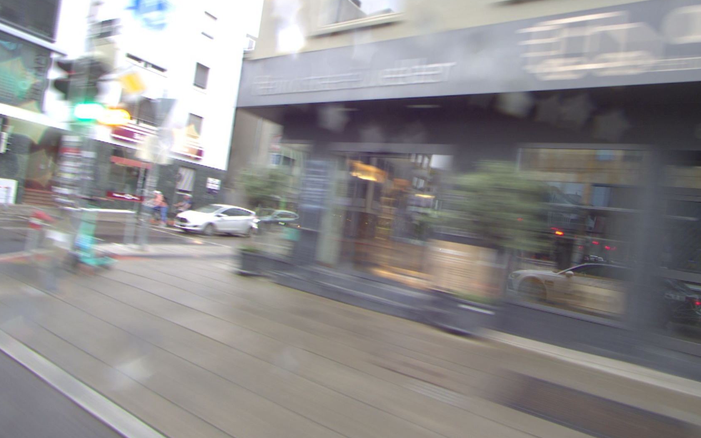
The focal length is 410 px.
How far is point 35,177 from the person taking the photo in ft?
75.1

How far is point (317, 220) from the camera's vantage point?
28.0 feet

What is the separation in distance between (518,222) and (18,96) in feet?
74.9

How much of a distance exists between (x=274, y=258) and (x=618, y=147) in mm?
6708

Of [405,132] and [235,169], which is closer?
[405,132]

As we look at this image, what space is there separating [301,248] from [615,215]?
6457mm

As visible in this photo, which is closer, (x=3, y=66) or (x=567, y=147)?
(x=567, y=147)

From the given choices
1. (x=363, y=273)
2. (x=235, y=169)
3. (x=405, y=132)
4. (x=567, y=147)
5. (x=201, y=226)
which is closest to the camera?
(x=567, y=147)

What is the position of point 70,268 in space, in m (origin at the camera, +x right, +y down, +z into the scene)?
(-4.19, 0.72, 6.41)

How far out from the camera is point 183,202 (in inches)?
895

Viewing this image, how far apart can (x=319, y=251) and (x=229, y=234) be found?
14.3 m

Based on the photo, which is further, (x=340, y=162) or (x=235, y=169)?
(x=235, y=169)

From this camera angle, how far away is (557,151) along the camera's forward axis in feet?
19.8

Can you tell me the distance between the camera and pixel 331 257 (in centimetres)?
862

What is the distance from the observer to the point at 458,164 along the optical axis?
678cm

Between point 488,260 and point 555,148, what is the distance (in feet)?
6.17

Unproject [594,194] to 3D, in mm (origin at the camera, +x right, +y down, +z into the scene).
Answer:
(5306, -522, 8692)

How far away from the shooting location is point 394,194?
12654 millimetres

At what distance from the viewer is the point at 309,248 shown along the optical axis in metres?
8.58

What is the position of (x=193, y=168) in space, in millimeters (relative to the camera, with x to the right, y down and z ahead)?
(-10278, -3206, 27777)

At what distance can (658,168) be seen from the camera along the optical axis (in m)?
5.13

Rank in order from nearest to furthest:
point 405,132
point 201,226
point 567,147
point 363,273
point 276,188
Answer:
1. point 567,147
2. point 405,132
3. point 276,188
4. point 363,273
5. point 201,226

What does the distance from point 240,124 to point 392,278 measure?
1098 inches
